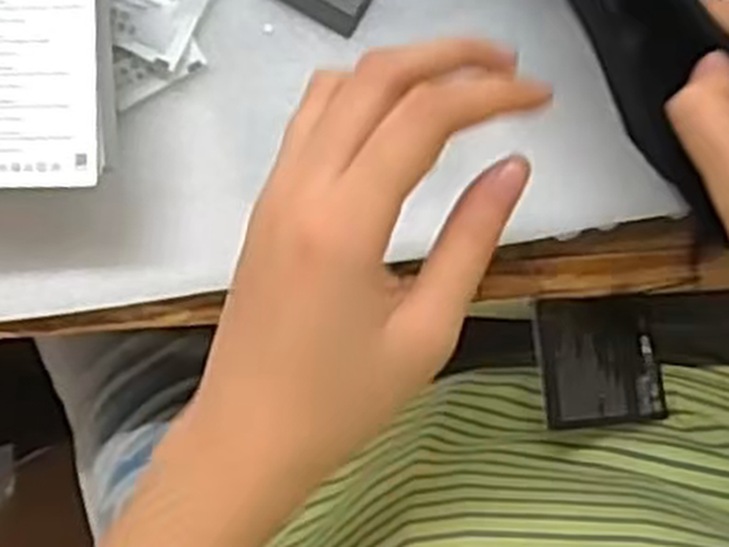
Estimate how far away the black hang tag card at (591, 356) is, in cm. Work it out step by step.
Edge pixels: (538, 366), (660, 366)
True size ≈ 4.9 cm
Size in the image = 660 - 538 = 122 px
Focal length ≈ 1020 px
Depth = focal length · true size / size in the image = 1020 · 4.9 / 122 = 41.0 cm
